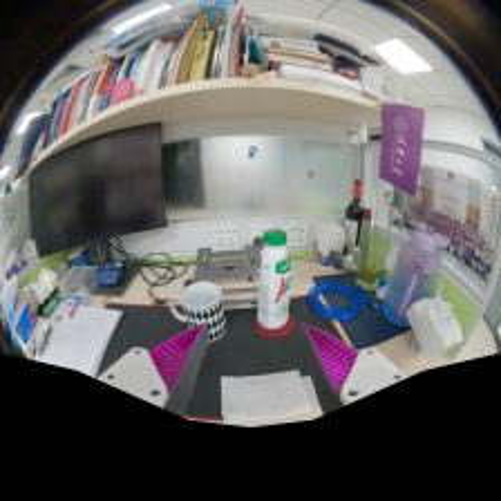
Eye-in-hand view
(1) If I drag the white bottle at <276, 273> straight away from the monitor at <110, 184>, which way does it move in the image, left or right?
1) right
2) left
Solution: 1
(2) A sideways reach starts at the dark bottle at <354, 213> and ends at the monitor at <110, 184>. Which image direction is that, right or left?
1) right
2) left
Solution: 2
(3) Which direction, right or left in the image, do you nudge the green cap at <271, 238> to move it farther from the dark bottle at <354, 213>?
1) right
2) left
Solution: 2
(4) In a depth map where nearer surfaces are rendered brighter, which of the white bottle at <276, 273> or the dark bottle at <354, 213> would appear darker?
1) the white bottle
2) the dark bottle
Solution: 2
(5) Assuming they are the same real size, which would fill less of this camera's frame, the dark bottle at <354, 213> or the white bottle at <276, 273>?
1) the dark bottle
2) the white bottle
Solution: 1
